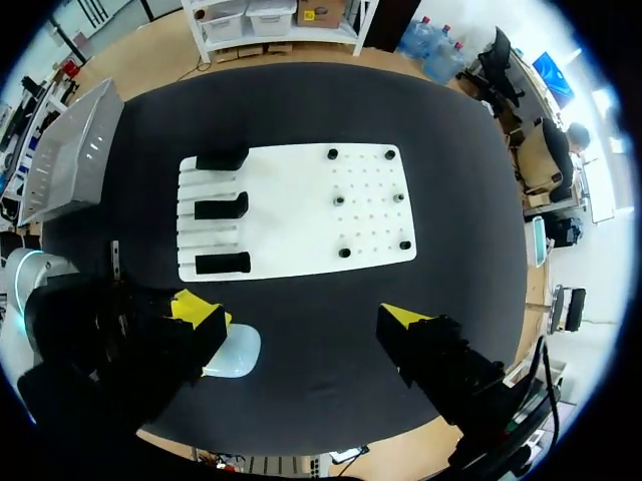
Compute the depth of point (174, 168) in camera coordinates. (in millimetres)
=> 238 millimetres
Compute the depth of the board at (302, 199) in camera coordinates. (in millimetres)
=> 242 millimetres
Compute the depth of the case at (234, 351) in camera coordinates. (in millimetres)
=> 105 millimetres
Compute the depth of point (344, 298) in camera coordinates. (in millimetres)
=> 240 millimetres
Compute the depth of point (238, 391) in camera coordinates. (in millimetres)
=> 214 millimetres
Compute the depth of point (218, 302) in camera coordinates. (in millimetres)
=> 226 millimetres
